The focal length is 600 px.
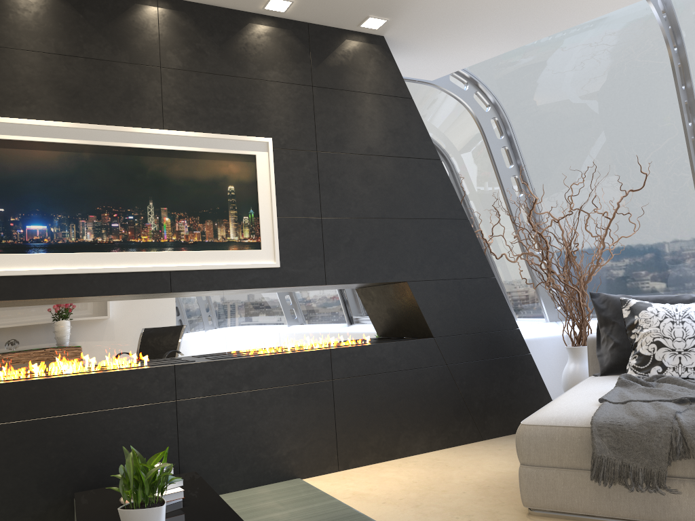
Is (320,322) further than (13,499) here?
Yes

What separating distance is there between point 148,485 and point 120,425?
111 centimetres

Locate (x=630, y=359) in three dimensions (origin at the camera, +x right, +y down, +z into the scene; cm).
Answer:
(172, 60, 365)

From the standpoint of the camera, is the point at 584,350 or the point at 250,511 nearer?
the point at 250,511

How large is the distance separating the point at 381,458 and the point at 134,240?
2.05 metres

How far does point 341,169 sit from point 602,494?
7.89ft

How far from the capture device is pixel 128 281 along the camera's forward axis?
3269mm

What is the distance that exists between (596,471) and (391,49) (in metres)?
3.23

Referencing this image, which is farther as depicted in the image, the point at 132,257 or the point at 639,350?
the point at 639,350

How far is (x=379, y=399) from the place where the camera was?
3.92 meters

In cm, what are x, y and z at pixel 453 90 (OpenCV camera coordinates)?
(100, -160, 568)

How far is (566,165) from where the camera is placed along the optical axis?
5.68 metres

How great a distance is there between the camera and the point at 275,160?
3756mm

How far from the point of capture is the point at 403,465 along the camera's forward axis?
378cm

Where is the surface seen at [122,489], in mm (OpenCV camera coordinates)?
(-811, 826, 2170)

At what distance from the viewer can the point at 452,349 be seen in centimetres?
424

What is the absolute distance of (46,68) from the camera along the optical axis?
3189 mm

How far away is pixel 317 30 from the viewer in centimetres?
400

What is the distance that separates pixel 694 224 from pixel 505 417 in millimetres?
2435

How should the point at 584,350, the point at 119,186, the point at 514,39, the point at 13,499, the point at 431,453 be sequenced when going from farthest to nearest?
the point at 584,350, the point at 514,39, the point at 431,453, the point at 119,186, the point at 13,499

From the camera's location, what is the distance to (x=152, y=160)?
339cm

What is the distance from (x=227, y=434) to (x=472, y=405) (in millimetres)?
1778

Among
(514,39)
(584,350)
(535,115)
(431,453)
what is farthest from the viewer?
(535,115)
